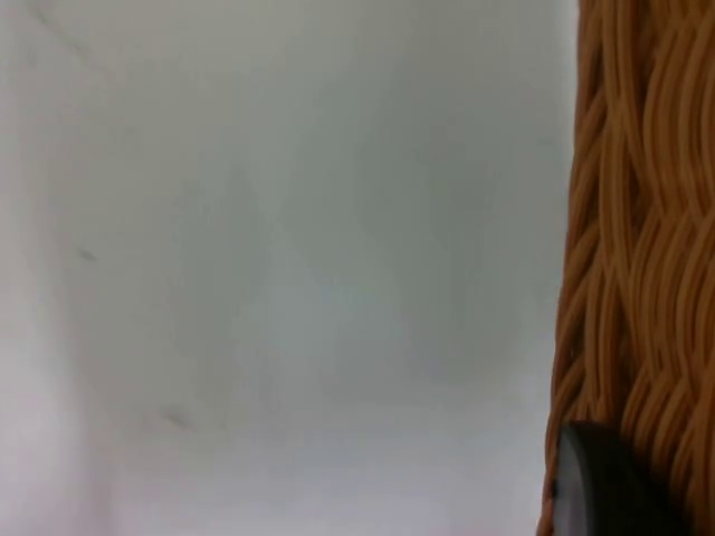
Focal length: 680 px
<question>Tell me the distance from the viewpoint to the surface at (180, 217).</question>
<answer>Approx. 22.8 centimetres</answer>
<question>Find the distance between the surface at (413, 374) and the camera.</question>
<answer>Approx. 27.2 centimetres</answer>
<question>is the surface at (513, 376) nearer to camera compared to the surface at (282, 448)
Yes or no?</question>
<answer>No</answer>
